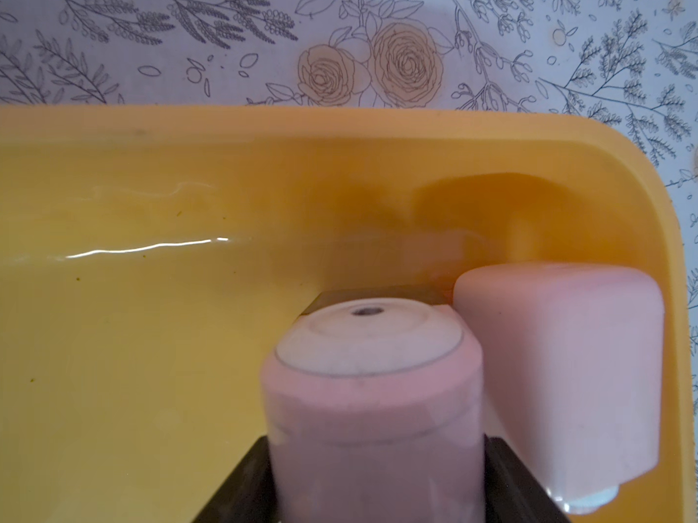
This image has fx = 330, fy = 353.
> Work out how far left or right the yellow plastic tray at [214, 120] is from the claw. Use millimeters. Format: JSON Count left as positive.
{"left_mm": 39}
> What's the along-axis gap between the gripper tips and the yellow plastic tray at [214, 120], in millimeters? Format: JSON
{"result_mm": 22}
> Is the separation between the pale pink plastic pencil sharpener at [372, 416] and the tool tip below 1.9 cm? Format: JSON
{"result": false}
